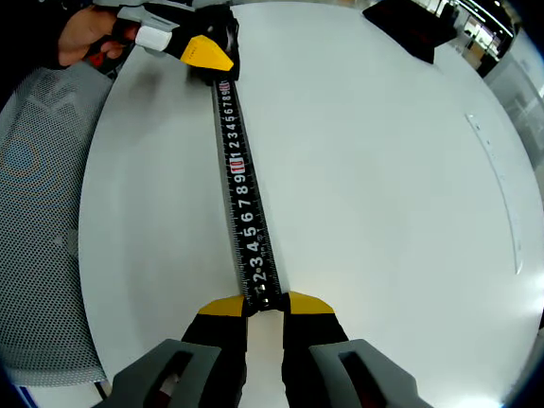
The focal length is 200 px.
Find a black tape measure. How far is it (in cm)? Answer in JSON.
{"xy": [260, 287], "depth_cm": 10.7}
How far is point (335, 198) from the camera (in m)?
0.15
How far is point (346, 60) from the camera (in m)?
0.21
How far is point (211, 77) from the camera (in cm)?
18.9
